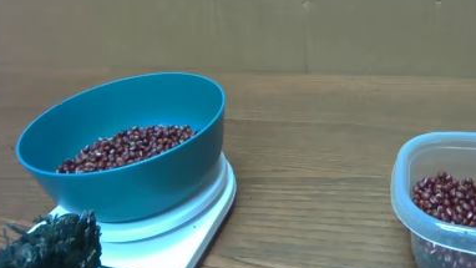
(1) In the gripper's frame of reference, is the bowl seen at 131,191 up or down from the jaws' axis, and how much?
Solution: 11.3 cm down
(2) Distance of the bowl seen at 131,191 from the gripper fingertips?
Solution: 22.5 cm
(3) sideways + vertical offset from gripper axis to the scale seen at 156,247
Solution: 11.0 cm left; 16.9 cm down
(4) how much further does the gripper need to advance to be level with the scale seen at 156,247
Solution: 15.8 cm
